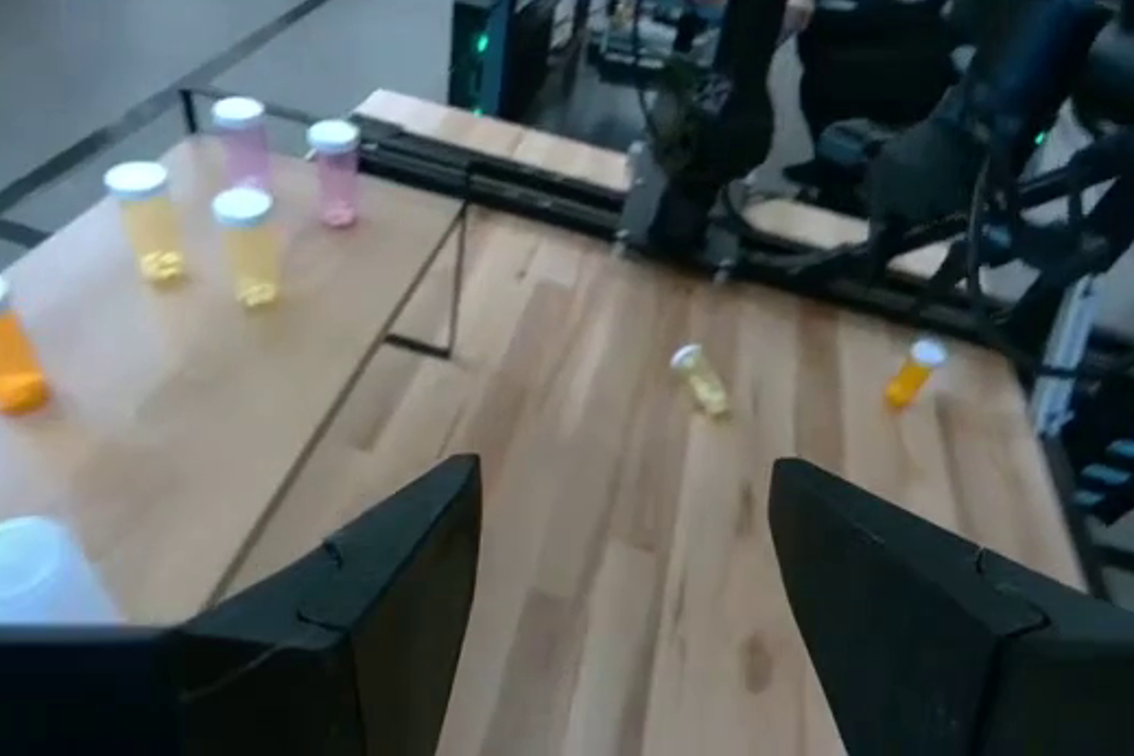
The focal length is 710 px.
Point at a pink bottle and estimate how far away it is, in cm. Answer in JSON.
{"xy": [335, 136], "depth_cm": 40.8}
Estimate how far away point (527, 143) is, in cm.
84.2
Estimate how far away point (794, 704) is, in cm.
43.5
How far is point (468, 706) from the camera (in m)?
0.40
